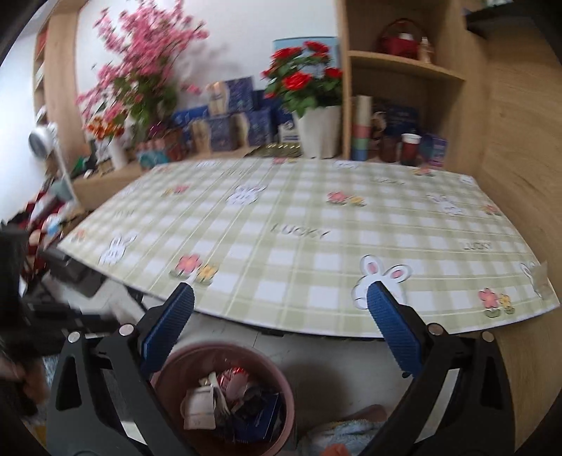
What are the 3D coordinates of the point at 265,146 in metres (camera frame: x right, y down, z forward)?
(-0.072, -0.342, 0.904)

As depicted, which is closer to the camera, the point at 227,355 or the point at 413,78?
the point at 227,355

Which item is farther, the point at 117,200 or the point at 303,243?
the point at 117,200

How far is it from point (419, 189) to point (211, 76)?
1095 millimetres

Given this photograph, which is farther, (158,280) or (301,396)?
(301,396)

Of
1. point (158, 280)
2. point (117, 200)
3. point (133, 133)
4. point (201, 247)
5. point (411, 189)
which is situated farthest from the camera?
point (133, 133)

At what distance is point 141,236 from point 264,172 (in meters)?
0.360

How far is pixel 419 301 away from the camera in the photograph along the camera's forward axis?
221 millimetres

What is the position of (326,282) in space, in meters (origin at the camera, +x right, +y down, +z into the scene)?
(0.058, 0.074, 0.269)

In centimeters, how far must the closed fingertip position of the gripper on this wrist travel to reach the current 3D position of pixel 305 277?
15.5

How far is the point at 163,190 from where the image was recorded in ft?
1.822

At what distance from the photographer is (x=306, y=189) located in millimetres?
485

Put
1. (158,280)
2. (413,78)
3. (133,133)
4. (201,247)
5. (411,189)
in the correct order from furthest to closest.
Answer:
1. (133,133)
2. (413,78)
3. (411,189)
4. (201,247)
5. (158,280)

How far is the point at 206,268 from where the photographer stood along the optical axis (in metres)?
0.302

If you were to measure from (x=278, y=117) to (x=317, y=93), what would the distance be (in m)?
0.346

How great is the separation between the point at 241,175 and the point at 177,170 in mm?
284

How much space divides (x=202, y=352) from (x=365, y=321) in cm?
31.6

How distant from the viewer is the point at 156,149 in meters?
0.804

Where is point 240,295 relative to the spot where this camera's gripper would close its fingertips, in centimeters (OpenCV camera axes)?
(-5.3, 5.3, 13.1)

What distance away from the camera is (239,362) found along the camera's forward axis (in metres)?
0.379

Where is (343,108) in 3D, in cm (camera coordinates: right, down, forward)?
(21.1, -39.6, 63.9)

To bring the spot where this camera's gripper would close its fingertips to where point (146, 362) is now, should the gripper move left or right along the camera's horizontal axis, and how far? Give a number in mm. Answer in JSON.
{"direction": "left", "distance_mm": 51}

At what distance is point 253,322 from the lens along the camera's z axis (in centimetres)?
22.7

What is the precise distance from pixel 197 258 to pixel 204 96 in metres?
1.049

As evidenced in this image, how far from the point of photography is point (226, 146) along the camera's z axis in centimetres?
91.3

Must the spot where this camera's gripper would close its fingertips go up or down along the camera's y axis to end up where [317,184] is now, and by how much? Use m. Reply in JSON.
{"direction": "up", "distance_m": 0.132}

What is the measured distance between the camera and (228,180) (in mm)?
559
